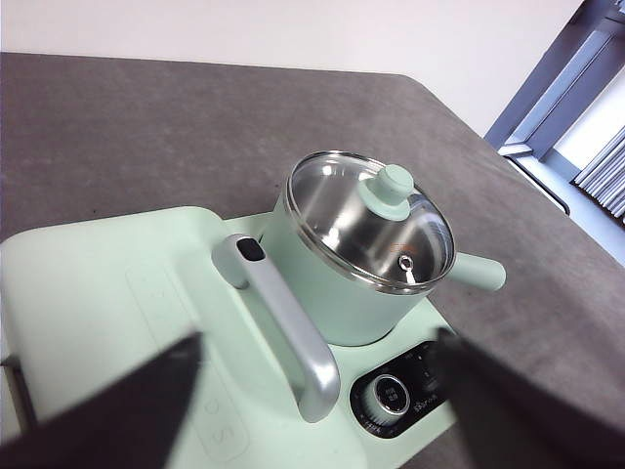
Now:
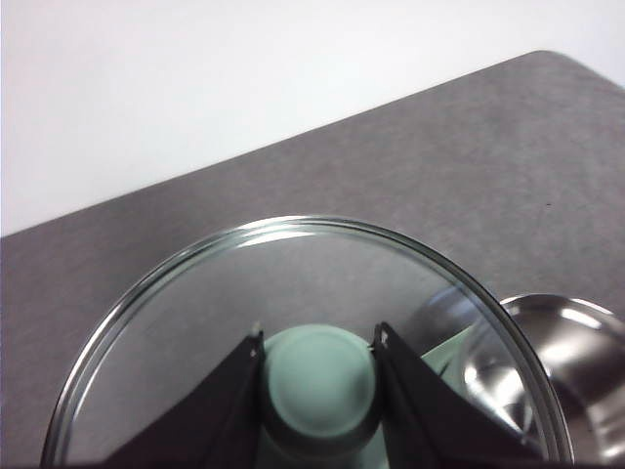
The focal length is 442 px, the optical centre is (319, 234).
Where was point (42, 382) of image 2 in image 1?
out of view
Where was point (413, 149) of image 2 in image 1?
[287, 103]
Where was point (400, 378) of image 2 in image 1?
on the gripper
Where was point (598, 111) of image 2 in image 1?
[436, 124]
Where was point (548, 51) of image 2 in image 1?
[409, 77]
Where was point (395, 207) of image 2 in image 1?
[261, 135]
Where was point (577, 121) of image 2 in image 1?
[419, 126]
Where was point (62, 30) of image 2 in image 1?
out of view
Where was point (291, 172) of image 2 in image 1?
[172, 85]
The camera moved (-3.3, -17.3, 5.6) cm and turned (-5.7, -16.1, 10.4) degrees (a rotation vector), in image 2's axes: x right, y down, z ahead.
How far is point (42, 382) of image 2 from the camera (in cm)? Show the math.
Same point in image 1: out of view, so can't triangulate
Estimated depth ≈ 41.2 cm
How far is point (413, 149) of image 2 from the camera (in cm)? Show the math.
Same point in image 1: (287, 103)
Lens distortion: small
Corrected for the turn = (287, 103) rotated by (5.7, 16.1, -10.4) degrees = (384, 48)
Shift in y = 48 - 149 = -101 px
Pixels from centre = 48 - 234 = -186 px
Depth = (focal length · move down - pixels from centre · move ahead) / shift = (442 · (-17.3) - (-186) · 5.6) / (-101) = (-7646.6 - (-1041.6)) / (-101) = -6605 / (-101) = 65.4 cm
